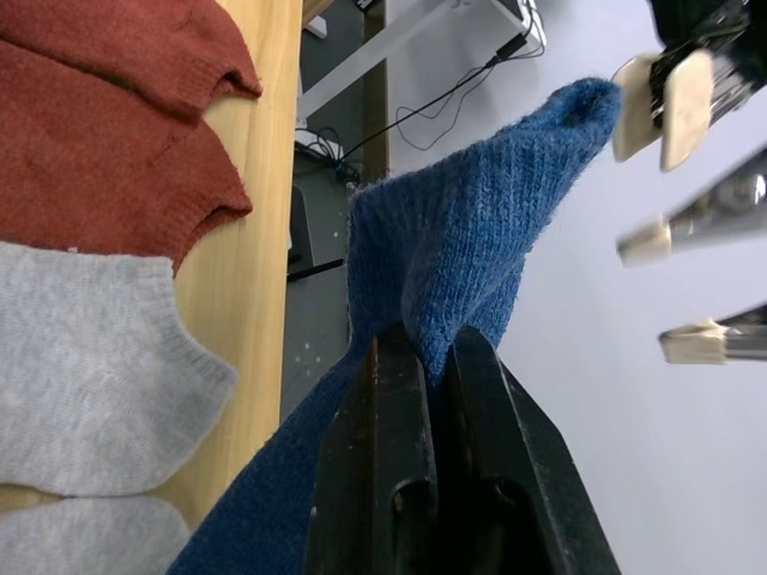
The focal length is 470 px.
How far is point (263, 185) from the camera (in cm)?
27.1
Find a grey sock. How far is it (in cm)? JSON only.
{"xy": [113, 395], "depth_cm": 17.6}
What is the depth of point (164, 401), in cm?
19.0
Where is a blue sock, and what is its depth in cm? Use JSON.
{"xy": [444, 234], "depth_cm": 7.4}
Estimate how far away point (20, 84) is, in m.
0.180
